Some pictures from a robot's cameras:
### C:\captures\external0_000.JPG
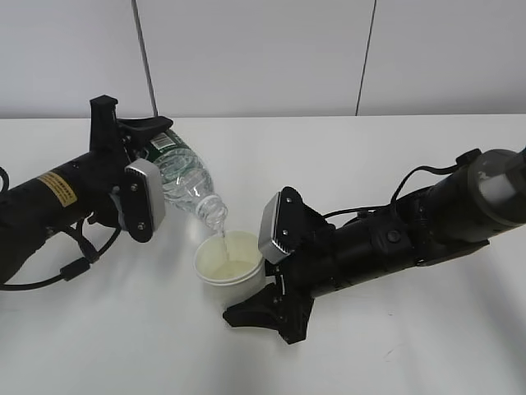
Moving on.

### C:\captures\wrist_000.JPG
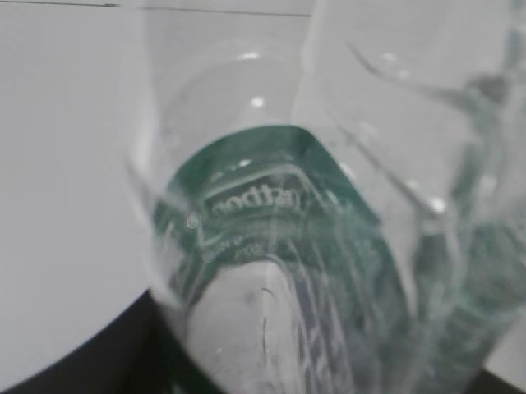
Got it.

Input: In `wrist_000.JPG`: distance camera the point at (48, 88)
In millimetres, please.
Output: ~291 mm
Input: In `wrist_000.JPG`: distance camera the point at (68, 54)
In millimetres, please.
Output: ~310 mm
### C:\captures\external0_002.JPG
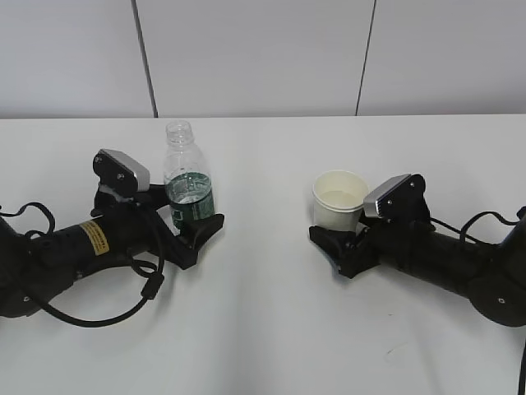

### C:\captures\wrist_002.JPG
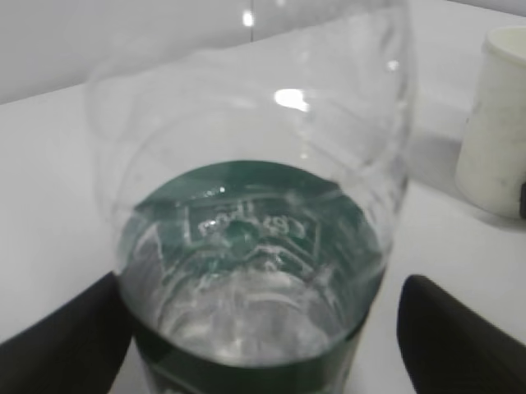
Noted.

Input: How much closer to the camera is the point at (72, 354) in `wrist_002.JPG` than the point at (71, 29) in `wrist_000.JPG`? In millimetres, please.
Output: 249 mm
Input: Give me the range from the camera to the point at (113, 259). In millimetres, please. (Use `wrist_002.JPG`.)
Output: ~181 mm
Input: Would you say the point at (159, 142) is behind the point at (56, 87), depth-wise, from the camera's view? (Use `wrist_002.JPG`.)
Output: no
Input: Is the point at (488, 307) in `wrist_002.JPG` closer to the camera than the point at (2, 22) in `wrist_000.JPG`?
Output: yes
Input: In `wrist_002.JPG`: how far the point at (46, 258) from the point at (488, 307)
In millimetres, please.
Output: ~198 mm
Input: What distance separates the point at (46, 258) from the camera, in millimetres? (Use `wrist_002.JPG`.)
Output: ~176 mm
